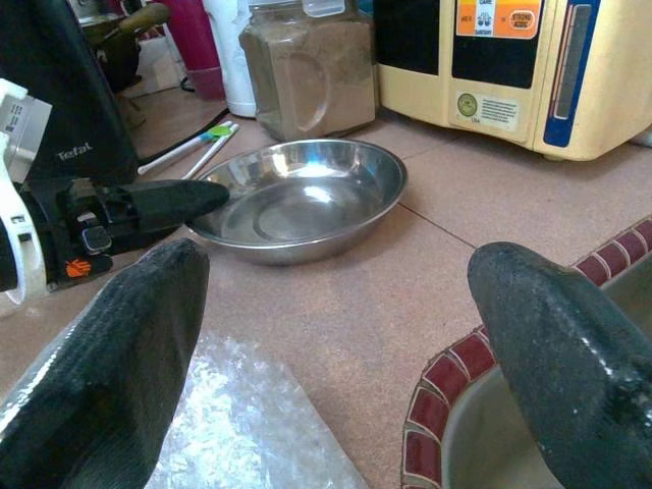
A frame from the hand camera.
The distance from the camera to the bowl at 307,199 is 333 mm.
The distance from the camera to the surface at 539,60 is 280 mm.
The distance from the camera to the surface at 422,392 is 185 mm.
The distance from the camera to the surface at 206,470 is 126 mm.
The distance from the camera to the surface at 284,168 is 352 mm.
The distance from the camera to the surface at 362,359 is 203 mm.
